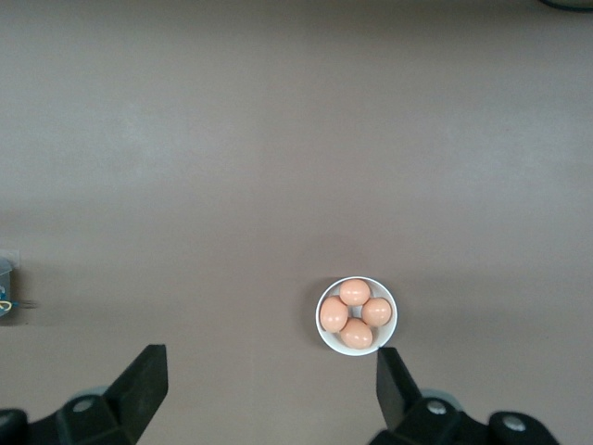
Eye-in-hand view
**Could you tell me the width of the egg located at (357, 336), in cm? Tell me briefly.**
Roughly 4.4 cm.

